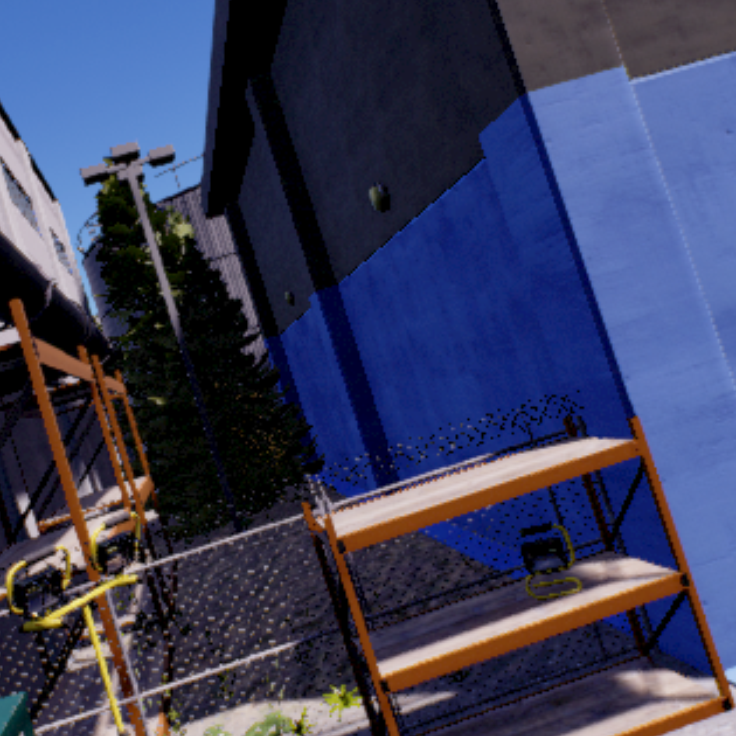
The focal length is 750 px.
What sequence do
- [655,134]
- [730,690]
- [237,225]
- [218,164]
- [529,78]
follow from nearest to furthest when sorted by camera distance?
[730,690], [529,78], [655,134], [218,164], [237,225]

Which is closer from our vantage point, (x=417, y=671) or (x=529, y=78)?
(x=417, y=671)

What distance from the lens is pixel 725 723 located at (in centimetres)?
607

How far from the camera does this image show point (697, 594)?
20.4 feet

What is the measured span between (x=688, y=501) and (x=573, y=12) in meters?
4.24

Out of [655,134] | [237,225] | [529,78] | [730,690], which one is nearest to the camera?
[730,690]

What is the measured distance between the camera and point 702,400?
6845mm

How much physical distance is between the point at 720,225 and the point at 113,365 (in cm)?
1920

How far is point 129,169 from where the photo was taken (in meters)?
18.3

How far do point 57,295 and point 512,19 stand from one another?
29.0ft

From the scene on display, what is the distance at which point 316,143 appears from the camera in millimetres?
14660

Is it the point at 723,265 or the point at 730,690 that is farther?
the point at 723,265

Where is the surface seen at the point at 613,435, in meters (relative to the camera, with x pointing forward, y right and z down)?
(7.01, 2.04, 0.58)

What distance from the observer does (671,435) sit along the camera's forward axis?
6762 millimetres

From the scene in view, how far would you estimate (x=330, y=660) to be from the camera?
9.08 m

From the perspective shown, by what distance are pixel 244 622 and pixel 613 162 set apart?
27.4 feet

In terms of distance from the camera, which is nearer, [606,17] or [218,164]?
[606,17]

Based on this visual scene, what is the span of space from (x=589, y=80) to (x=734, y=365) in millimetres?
2908

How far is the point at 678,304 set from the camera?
6.86m

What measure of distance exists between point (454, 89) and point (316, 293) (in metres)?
7.99

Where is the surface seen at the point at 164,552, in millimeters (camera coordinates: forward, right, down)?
(19337, -5519, 4903)

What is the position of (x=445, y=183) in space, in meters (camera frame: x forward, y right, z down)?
(9.80, 0.88, -2.36)

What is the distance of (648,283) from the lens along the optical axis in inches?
268
